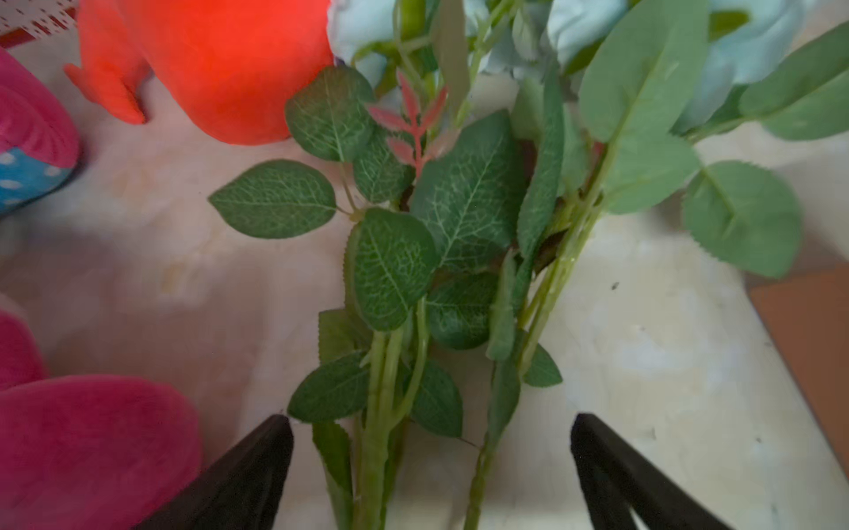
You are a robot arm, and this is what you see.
Measured along the approach axis, the fingertips are short of the pale blue-white artificial rose bouquet at 473,217 by 27 millimetres.
Expressed in the hand's own frame, the displacement to the orange plush at 231,54 is 82 millimetres left, 104 millimetres up and 85 millimetres forward.
The lateral offset of the pale blue-white artificial rose bouquet at 473,217 from the gripper fingertips is 14 millimetres right.
